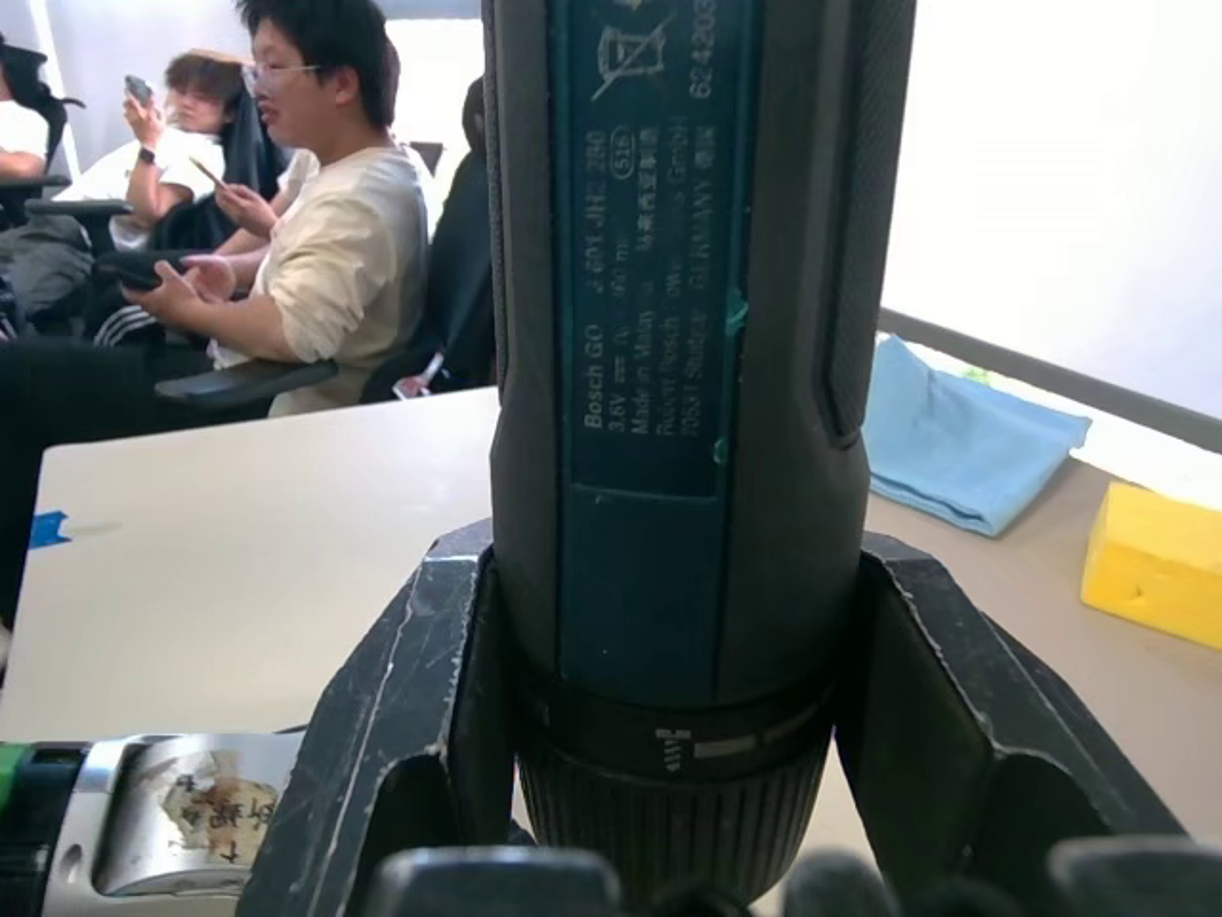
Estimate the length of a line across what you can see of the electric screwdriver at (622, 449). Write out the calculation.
Actual size ≈ 3.3 cm
Opposite edges: (493, 449), (863, 449)
Size in the image = 863 - 493 = 370 px
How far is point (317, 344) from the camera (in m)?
1.095
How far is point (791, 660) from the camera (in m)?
0.070
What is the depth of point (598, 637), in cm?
6.9
